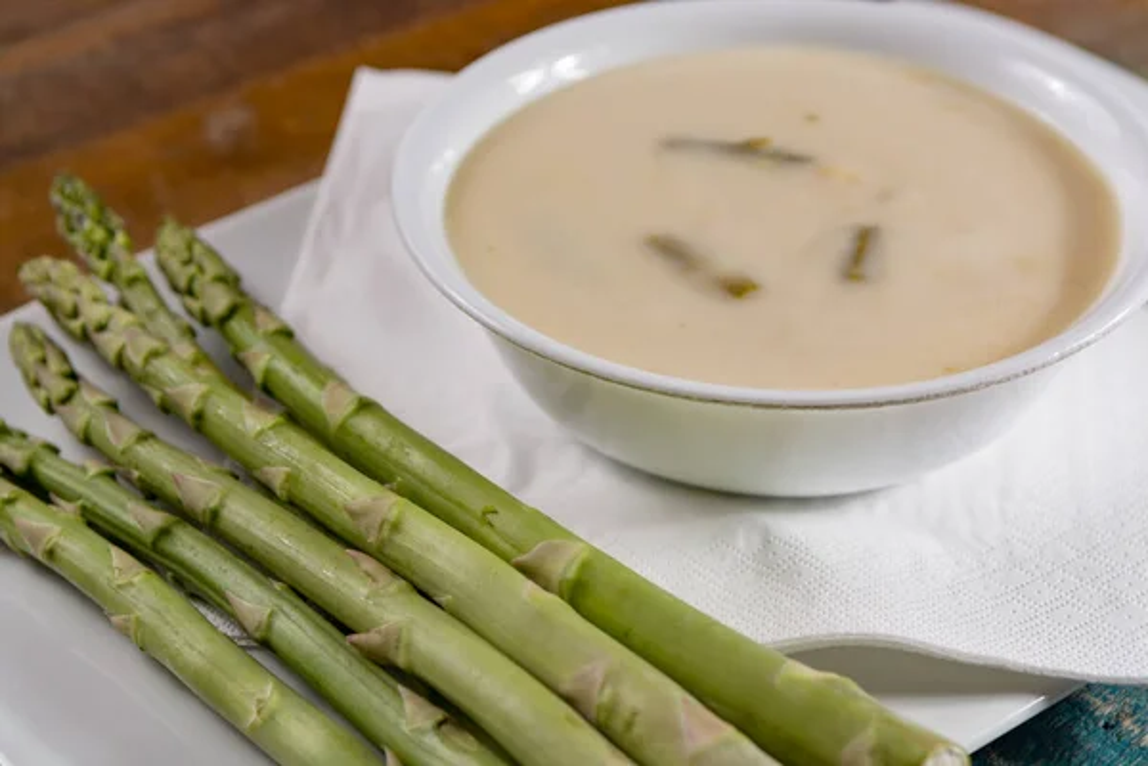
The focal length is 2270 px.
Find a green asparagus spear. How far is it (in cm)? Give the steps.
Pixel: (119, 265)
Endpoints: (54, 180), (207, 374)
Apparent size = √((207 − 54)² + (374 − 180)²) = 247 px
True size ≈ 5.4 cm
Depth = focal length × true size / apparent size = 2270 × 5.4 / 247 = 49.6 cm
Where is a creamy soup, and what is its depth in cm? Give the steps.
Pixel: (785, 221)
Endpoints: (446, 209), (1118, 232)
Apparent size = √((1118 − 446)² + (232 − 209)²) = 672 px
True size ≈ 13.2 cm
Depth = focal length × true size / apparent size = 2270 × 13.2 / 672 = 44.6 cm
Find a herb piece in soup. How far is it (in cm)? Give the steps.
Pixel: (739, 148)
Endpoints: (662, 140), (814, 159)
Apparent size = √((814 − 662)² + (159 − 140)²) = 153 px
True size ≈ 3.1 cm
Depth = focal length × true size / apparent size = 2270 × 3.1 / 153 = 46.0 cm
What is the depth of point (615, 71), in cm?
50.1
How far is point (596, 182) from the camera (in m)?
0.462
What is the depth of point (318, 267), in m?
0.501
